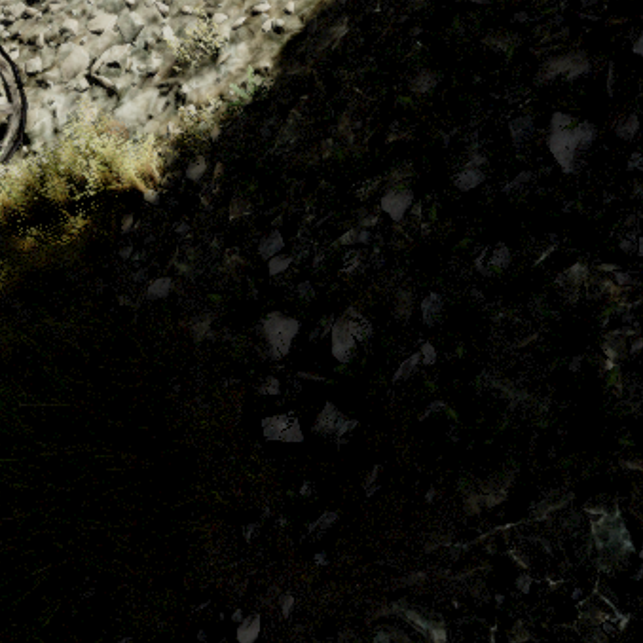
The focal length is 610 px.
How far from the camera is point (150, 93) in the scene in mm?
3883

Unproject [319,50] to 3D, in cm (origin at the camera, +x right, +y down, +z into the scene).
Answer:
(1, -153, 338)

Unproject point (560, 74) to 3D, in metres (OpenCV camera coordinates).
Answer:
(1.08, -1.11, 2.60)

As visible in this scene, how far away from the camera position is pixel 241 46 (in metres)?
3.67

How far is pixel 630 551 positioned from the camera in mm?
1990

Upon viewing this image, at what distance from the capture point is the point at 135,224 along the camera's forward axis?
3.57 m

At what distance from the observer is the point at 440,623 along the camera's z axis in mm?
2201

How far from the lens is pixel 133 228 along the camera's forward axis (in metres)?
3.57

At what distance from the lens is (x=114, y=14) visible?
432 cm

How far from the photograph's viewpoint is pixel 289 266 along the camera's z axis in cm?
300

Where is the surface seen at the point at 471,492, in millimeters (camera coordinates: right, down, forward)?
(582, 648, 2288)

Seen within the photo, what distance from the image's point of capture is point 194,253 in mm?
3303

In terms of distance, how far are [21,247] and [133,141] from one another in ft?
2.93
